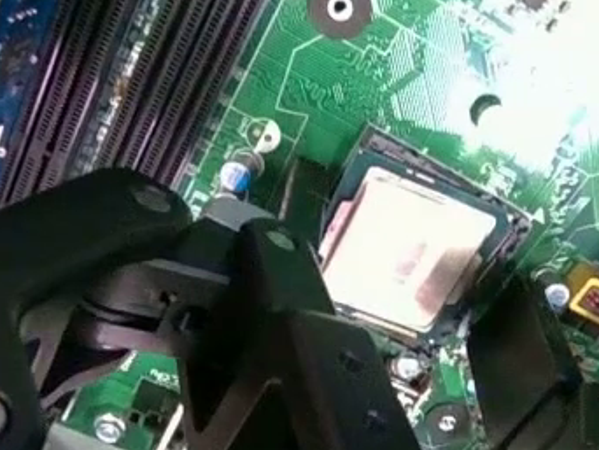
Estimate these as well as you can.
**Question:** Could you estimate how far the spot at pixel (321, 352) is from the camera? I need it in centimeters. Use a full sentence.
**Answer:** In this image, the depth of the spot at pixel (321, 352) is roughly 8.4 cm.

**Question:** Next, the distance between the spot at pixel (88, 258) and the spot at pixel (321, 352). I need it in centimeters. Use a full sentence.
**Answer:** The real-world distance between the spot at pixel (88, 258) and the spot at pixel (321, 352) is approximately 3.3 cm.

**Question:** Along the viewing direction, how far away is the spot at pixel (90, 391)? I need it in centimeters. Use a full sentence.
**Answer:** The camera sees the spot at pixel (90, 391) at a depth of 17.6 cm.

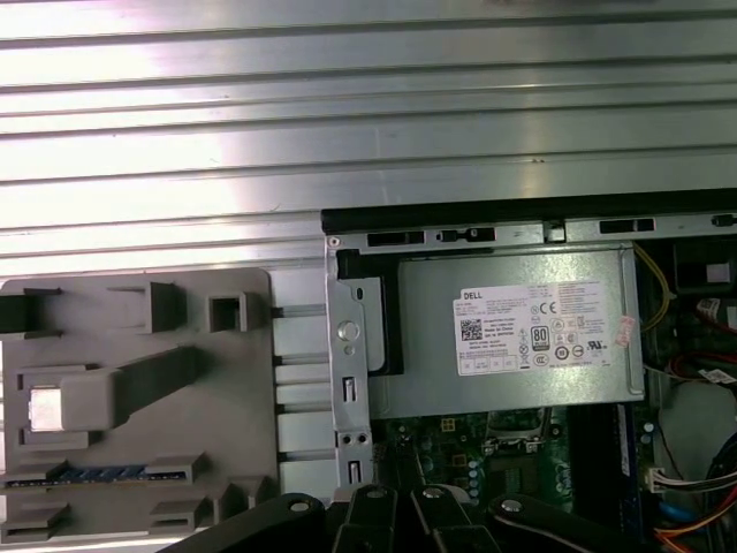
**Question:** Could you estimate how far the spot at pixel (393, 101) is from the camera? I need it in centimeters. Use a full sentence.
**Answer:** In this image, the depth of the spot at pixel (393, 101) is roughly 38.9 cm.

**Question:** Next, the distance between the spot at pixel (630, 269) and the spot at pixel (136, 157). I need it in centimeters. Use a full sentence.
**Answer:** The real-world distance between the spot at pixel (630, 269) and the spot at pixel (136, 157) is approximately 37.6 cm.

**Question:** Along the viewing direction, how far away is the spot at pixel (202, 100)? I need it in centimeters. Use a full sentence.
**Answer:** The camera sees the spot at pixel (202, 100) at a depth of 38.5 cm.

